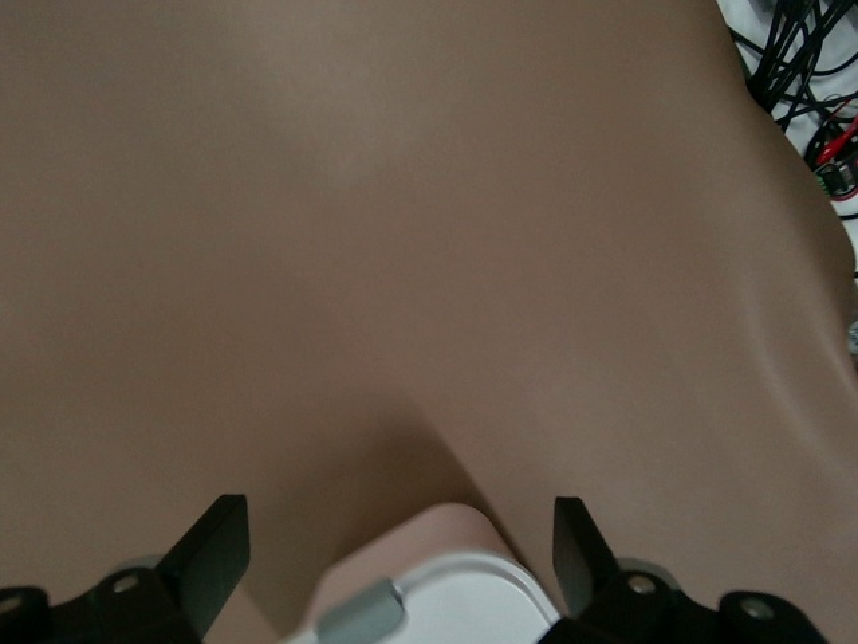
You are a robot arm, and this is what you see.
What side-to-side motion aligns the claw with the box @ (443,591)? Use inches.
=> Maybe 0.7 inches to the right.
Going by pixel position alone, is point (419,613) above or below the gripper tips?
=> In the photo, point (419,613) is below the gripper tips.
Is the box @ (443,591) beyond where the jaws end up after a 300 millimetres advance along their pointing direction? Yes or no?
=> no
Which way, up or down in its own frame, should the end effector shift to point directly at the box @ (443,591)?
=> You'd move down.
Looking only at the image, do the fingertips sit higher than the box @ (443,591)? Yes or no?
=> Yes.
